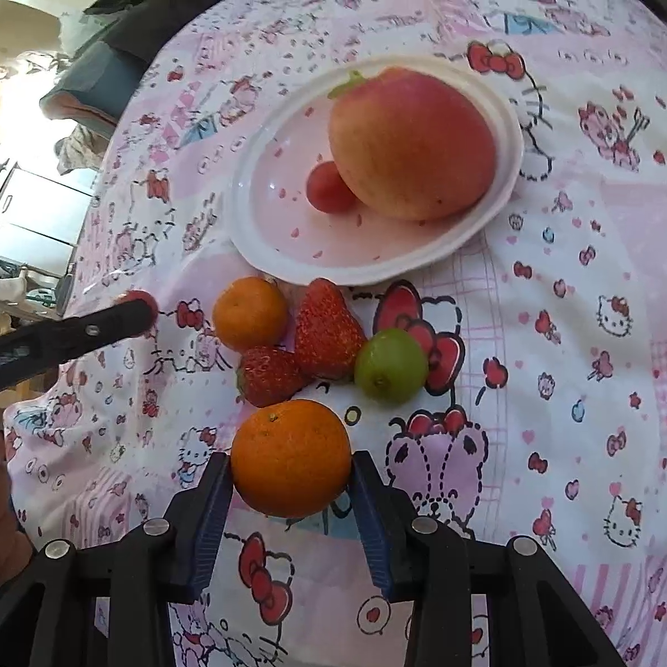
For the orange seen at column 289, row 457 to end up at the green fruit seen at column 392, row 363, does it shift right or left? Answer in JSON. -> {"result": "right"}
To get to the green fruit seen at column 392, row 363 in this view, which way must the plate seen at column 283, row 237 slide, left or right? Answer in JSON. -> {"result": "right"}
To end up at the plate seen at column 283, row 237, does the orange seen at column 289, row 457 have to move farther from the camera or closer to it? Answer in JSON. -> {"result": "farther"}
Look at the green fruit seen at column 392, row 363. Is the plate seen at column 283, row 237 closer to the camera than that, or farther? Answer in JSON. -> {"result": "farther"}
if the fingers only open to 0.016 m, is the green fruit seen at column 392, row 363 too wide for them? Answer in JSON. -> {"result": true}
Compared with the orange seen at column 289, row 457, is the plate seen at column 283, row 237 down or up in the picture? Answer in JSON. -> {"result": "up"}
To place the plate seen at column 283, row 237 at the green fruit seen at column 392, row 363, would a person move it down or up in the picture? Answer in JSON. -> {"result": "down"}
